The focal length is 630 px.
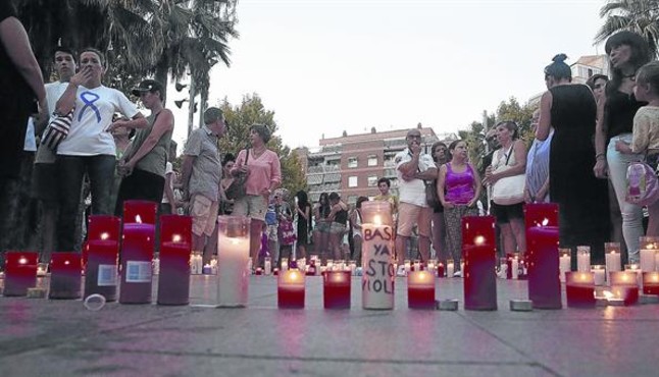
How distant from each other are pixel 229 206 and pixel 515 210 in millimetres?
3496

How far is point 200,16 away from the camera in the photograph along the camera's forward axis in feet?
76.2

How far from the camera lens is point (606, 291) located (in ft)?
9.33

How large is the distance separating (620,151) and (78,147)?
148 inches

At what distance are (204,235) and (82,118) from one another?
2135mm

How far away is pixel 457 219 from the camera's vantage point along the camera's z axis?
6.47 m

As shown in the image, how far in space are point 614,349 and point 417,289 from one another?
968 millimetres

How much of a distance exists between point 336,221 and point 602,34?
15573 millimetres

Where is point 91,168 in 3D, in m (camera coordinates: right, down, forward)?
(-1.71, -0.14, 4.50)

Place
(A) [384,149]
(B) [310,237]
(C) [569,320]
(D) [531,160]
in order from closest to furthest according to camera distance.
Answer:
1. (C) [569,320]
2. (D) [531,160]
3. (B) [310,237]
4. (A) [384,149]

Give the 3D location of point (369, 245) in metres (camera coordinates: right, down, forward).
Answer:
(0.15, 0.21, 2.36)

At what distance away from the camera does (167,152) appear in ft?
17.5

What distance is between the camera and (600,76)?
20.4 ft

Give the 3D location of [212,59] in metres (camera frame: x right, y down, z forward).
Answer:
(-4.41, -4.87, 23.70)

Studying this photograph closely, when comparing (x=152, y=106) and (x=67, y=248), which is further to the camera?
(x=152, y=106)

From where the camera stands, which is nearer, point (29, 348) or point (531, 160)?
point (29, 348)

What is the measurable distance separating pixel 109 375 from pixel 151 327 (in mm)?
634

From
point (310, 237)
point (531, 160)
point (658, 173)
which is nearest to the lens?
point (658, 173)

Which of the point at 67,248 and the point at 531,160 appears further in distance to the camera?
the point at 531,160

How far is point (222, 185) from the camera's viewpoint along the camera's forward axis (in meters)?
7.53

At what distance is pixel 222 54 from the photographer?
23969 mm

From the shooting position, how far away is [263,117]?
33500mm

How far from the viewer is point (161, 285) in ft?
7.95
